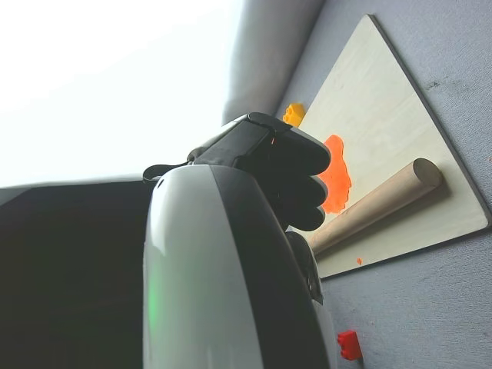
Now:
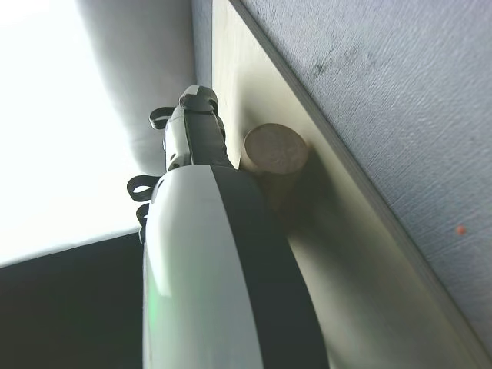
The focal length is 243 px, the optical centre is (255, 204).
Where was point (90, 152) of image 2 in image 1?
[185, 101]
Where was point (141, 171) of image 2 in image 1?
[215, 126]
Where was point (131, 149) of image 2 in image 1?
[216, 105]
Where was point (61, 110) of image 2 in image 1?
[183, 63]
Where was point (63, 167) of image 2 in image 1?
[160, 109]
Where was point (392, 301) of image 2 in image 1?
[441, 196]
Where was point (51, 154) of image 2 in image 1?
[156, 96]
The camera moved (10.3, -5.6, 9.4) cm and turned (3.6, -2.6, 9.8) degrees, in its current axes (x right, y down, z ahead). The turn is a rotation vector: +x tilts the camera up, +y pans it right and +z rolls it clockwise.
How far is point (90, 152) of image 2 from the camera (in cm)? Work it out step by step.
In image 1: (185, 101)
Lens distortion: small
Without the rotation = (185, 101) rotated by (-3.6, 2.6, -9.8) degrees = (184, 132)
Shift in x = 184 - 90 = 94 px
Pixels from centre = 184 - 255 = -71 px
Depth = (focal length * move right - pixels from centre * move ahead) / shift = (243 * 10.3 - (-71) * 9.4) / 94 = (2502.9 - (-667.4)) / 94 = 3170.3 / 94 = 33.7 cm
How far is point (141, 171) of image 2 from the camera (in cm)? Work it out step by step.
In image 1: (215, 126)
Lens distortion: small
Without the rotation = (215, 126) rotated by (-3.6, 2.6, -9.8) degrees = (216, 150)
Shift in x = 216 - 141 = 75 px
Pixels from centre = 216 - 255 = -39 px
Depth = (focal length * move right - pixels from centre * move ahead) / shift = (243 * 10.3 - (-39) * 9.4) / 75 = (2502.9 - (-366.6)) / 75 = 2869.5 / 75 = 38.3 cm
